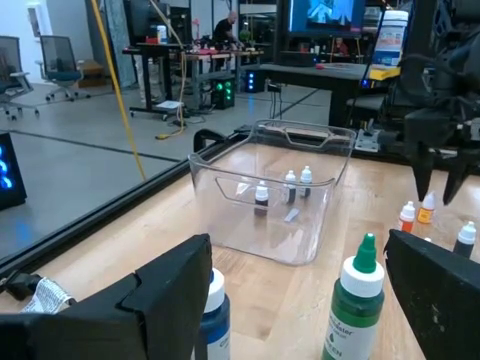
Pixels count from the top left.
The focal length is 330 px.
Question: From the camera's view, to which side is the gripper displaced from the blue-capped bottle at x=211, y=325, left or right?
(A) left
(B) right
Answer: B

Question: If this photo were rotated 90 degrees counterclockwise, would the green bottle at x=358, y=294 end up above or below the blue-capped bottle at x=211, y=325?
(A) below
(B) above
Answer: B

